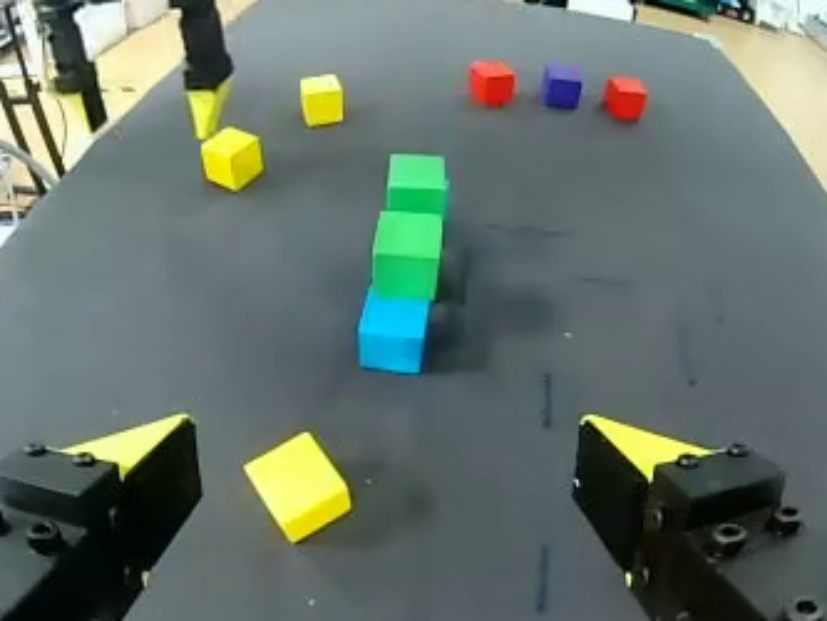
is the purple cube at (564,85) left or right of the green cube at (408,239) in this picture? right
in the frame, does the end yellow cube at (321,90) sit left or right of the purple cube at (564,85)? left
The purple cube at (564,85) remains still. In the picture, must the green cube at (408,239) travel down or up to get to it? up
